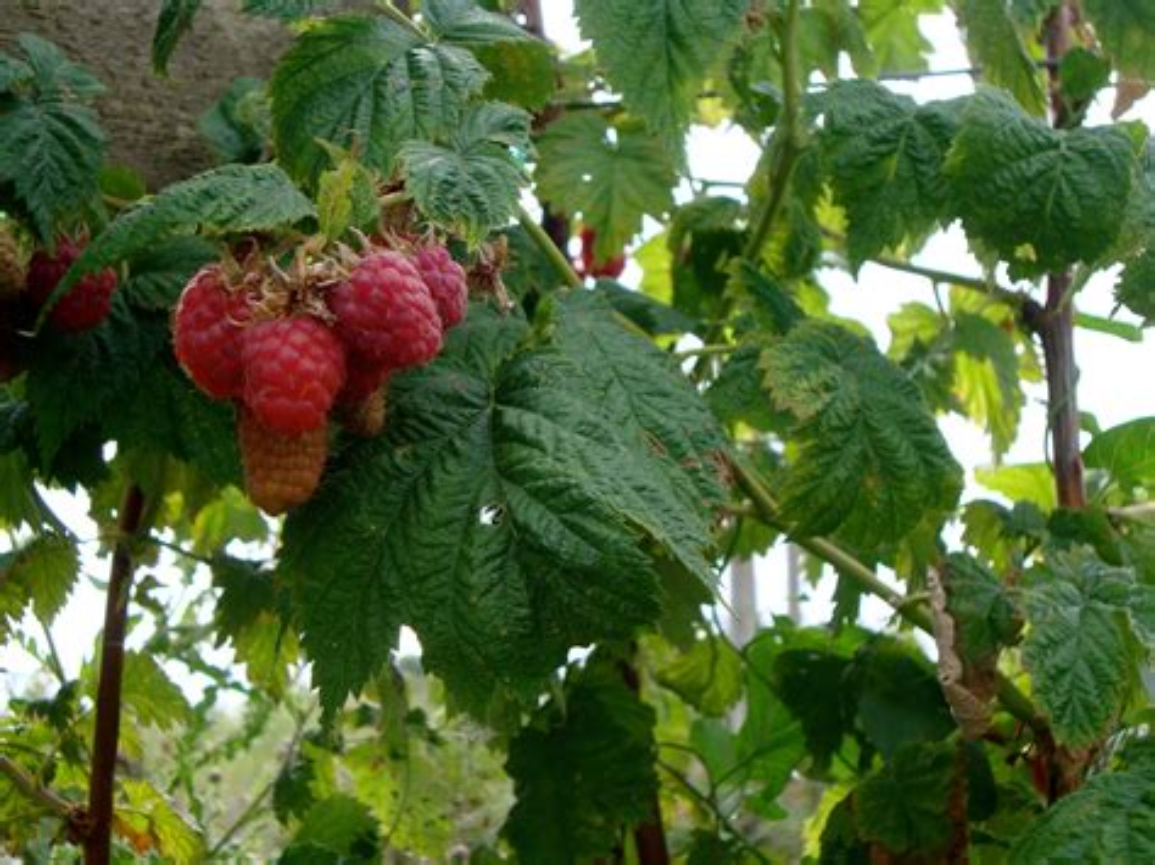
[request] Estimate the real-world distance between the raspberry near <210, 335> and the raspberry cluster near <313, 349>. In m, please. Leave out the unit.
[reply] 0.022
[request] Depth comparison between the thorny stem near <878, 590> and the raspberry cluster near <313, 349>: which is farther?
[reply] thorny stem
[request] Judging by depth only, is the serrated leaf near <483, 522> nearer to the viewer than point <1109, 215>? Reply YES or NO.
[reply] YES.
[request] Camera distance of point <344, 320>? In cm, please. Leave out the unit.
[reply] 44.4
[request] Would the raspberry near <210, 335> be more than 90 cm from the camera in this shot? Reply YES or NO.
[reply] NO.
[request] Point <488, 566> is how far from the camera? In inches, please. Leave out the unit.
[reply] 18.0
